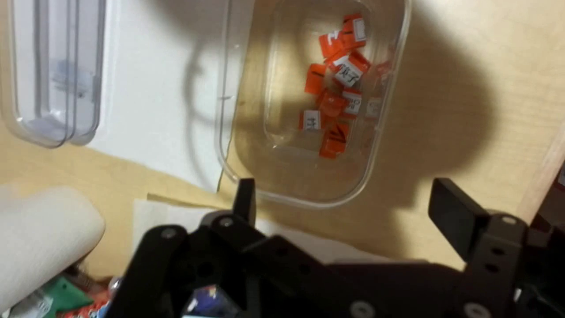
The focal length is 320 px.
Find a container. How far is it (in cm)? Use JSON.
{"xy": [267, 151], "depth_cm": 34.9}
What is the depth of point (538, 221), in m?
0.308
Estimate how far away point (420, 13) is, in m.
0.280
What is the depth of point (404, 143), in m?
0.316
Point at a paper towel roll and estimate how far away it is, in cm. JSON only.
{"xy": [51, 222], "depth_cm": 36.6}
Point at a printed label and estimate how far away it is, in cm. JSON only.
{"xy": [358, 22], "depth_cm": 29.0}
